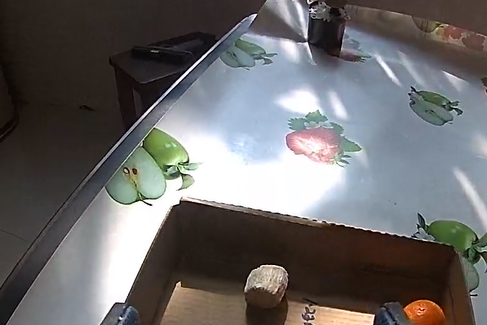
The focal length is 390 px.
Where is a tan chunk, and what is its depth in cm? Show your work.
Position in the image: (267, 281)
Edges: (259, 306), (272, 265)
Span in pixels = √((272 - 259)² + (306 - 265)²) = 43 px
Real span ≈ 2.8 cm
Distance from the camera = focal length · real span / span in pixels = 390 · 2.8 / 43 = 25.4 cm
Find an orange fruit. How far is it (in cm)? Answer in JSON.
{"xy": [424, 315], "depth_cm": 21.3}
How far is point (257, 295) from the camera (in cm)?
23.6
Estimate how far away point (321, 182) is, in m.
0.342
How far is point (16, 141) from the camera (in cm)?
154.8
